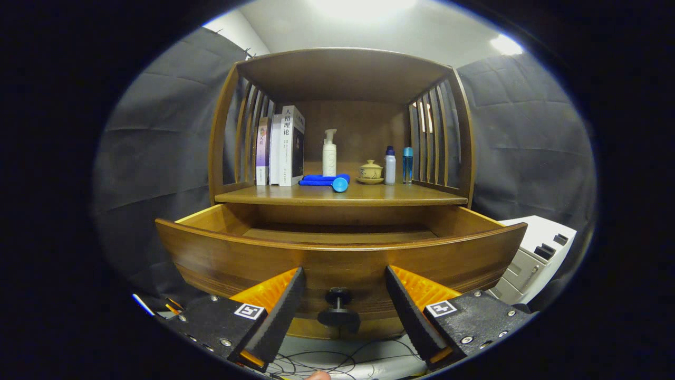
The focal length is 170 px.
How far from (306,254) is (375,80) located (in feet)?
1.77

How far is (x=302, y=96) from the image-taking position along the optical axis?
523mm

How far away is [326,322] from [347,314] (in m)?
0.02

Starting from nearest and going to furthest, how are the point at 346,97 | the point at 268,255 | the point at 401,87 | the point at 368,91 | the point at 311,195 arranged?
the point at 268,255
the point at 311,195
the point at 401,87
the point at 368,91
the point at 346,97

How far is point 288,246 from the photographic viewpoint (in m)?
0.14

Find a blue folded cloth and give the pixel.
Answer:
(324, 180)

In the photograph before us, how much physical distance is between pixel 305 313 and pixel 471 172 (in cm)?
38.3

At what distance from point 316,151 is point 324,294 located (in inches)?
22.22

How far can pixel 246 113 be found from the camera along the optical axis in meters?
0.38

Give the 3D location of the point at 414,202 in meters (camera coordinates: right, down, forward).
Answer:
(0.129, 0.011, 0.289)

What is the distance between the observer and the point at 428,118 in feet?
1.45

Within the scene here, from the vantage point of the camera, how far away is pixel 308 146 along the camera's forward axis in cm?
60.8

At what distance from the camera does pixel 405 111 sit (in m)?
0.58

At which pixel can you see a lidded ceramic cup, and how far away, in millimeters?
(370, 171), 510 millimeters

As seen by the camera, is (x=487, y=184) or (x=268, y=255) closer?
(x=268, y=255)

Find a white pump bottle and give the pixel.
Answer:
(329, 156)

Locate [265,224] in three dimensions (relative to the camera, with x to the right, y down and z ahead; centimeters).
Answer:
(-21.4, 8.9, 44.7)

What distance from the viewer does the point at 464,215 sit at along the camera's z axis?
272mm

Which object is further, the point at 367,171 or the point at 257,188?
the point at 367,171

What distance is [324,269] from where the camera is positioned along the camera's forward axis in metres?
0.14
